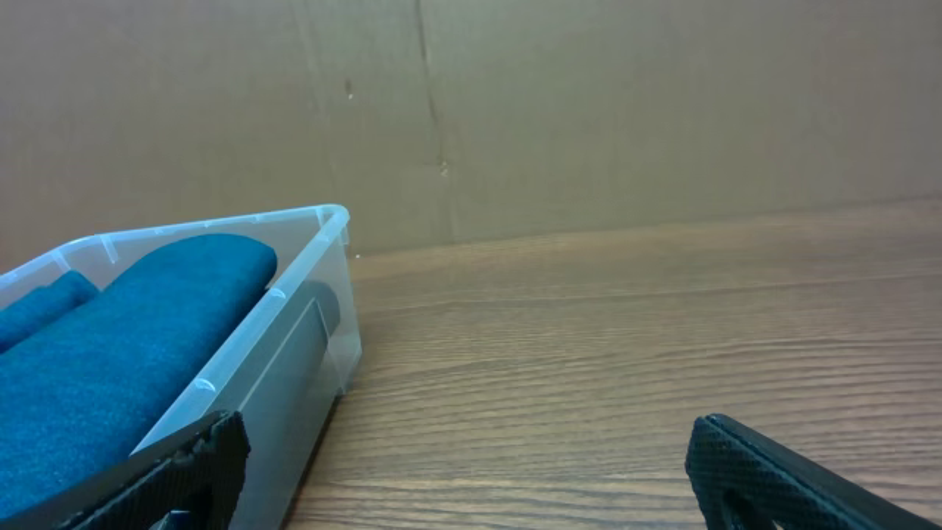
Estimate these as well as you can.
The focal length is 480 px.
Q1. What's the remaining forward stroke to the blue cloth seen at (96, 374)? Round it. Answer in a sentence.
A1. The gripper's remaining advance to be level with the blue cloth seen at (96, 374) is 12 centimetres.

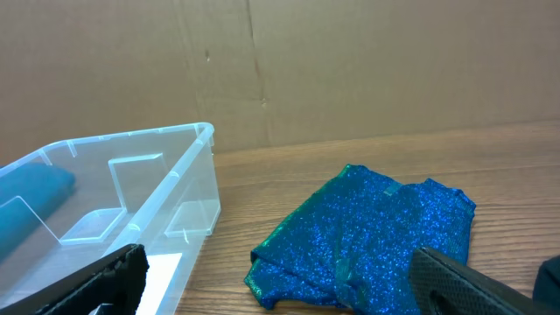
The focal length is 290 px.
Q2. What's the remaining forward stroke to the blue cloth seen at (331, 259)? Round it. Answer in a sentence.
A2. The gripper's remaining advance to be level with the blue cloth seen at (331, 259) is 14 centimetres.

